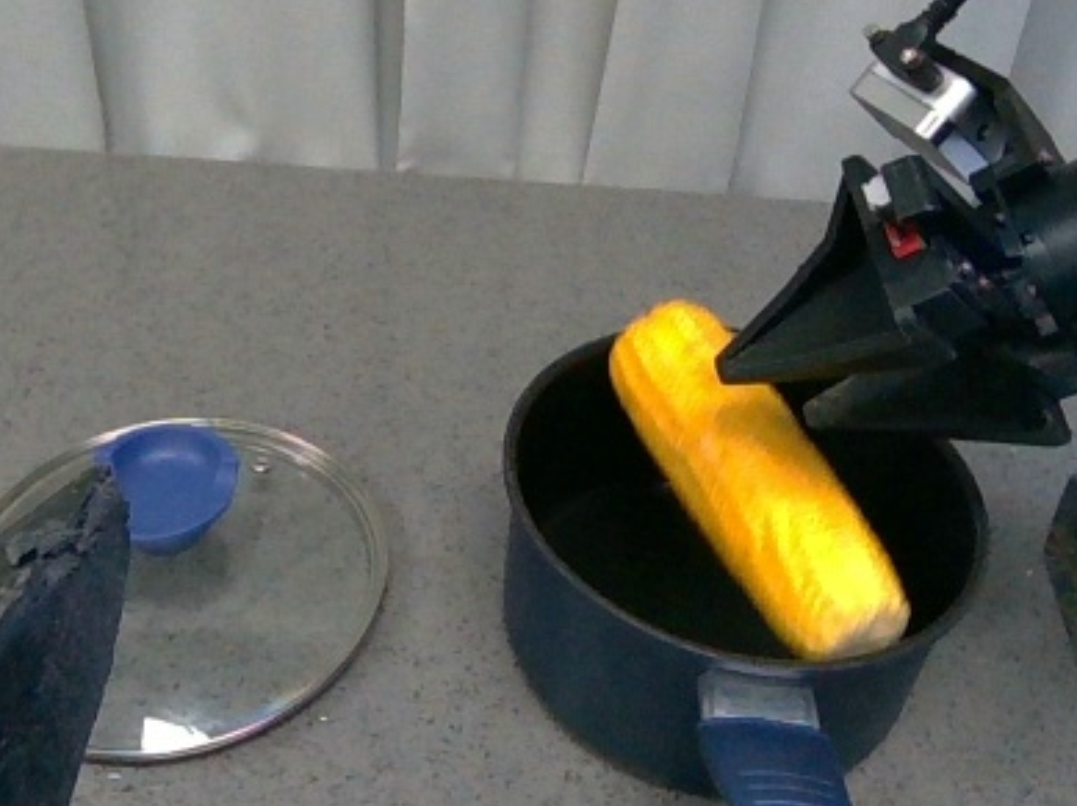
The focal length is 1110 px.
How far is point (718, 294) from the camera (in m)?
0.639
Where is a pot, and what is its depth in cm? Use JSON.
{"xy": [640, 646], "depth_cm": 33.3}
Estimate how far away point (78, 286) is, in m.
0.605
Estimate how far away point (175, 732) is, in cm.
37.8
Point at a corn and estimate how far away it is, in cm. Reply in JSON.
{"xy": [735, 452], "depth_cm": 35.5}
